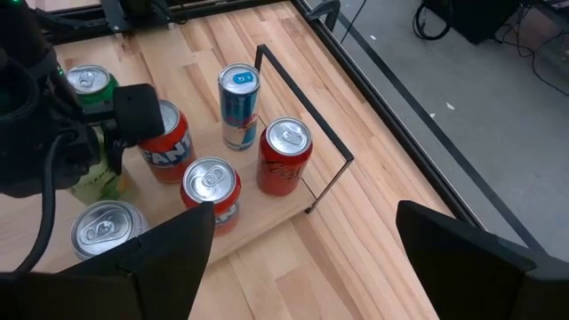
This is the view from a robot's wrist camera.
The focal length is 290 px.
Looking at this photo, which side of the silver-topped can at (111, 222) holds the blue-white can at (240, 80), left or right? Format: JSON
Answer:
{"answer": "right"}
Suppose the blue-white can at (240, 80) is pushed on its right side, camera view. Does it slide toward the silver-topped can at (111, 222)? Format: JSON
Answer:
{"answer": "yes"}
